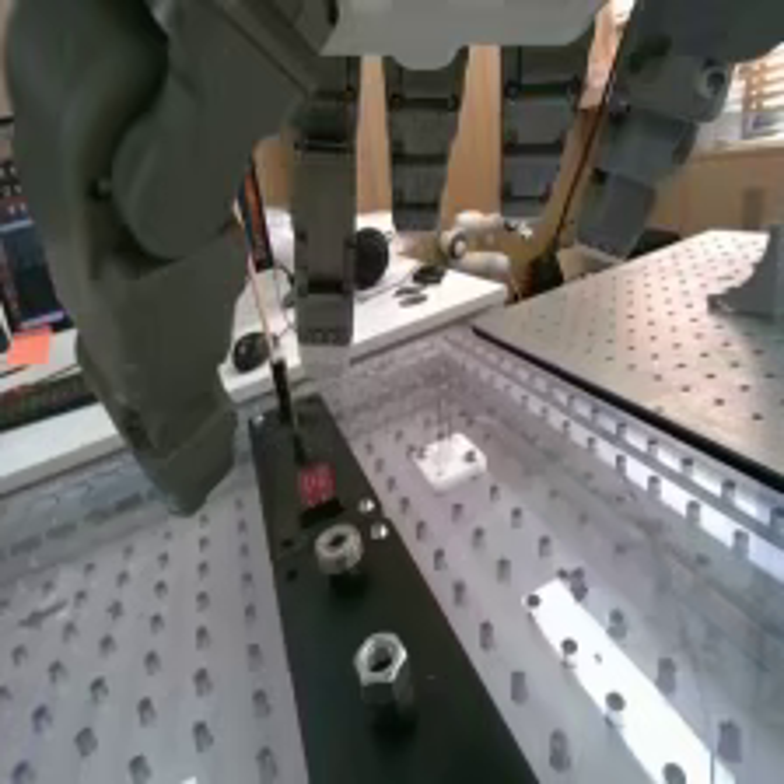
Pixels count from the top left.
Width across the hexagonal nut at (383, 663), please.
1.9cm
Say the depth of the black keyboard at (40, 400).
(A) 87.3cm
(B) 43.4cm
A
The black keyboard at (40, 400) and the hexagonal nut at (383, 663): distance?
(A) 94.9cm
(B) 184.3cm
A
